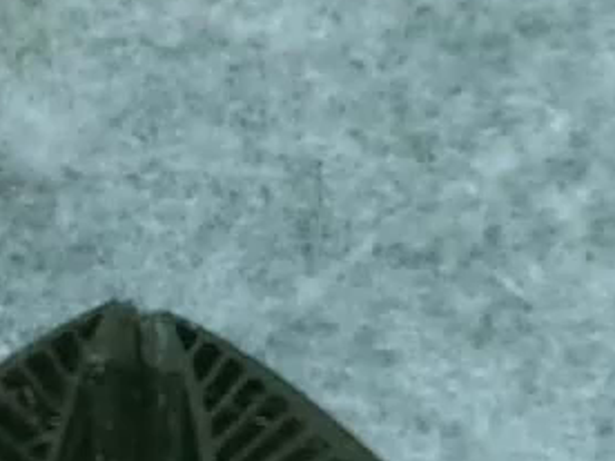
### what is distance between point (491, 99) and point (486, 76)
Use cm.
0.3 centimeters

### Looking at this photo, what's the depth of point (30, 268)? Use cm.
12.3 centimeters

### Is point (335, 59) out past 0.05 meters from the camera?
Yes

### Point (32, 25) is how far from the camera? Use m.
0.119 meters

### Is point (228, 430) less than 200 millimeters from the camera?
Yes

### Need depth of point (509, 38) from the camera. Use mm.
126 millimeters

